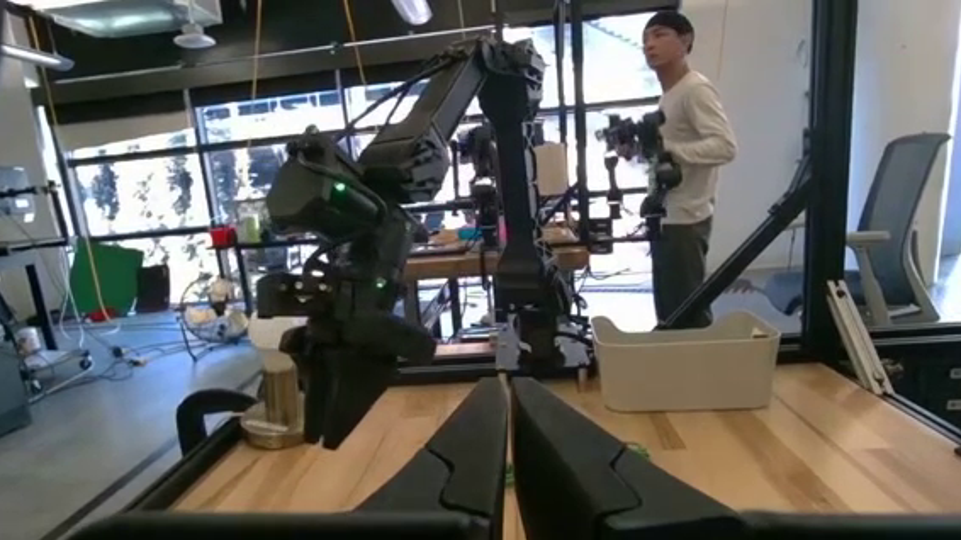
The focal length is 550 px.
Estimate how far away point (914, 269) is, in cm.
197.0
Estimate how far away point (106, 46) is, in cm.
433.8
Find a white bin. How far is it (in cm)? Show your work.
Location: (695, 367)
Endpoints: (598, 366), (775, 358)
Apparent size = √((775 - 598)² + (366 - 358)²) = 177 px
Actual size ≈ 18.3 cm
Distance from the camera = focal length × actual size / apparent size = 550 × 18.3 / 177 = 56.9 cm
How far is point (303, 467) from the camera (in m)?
0.567
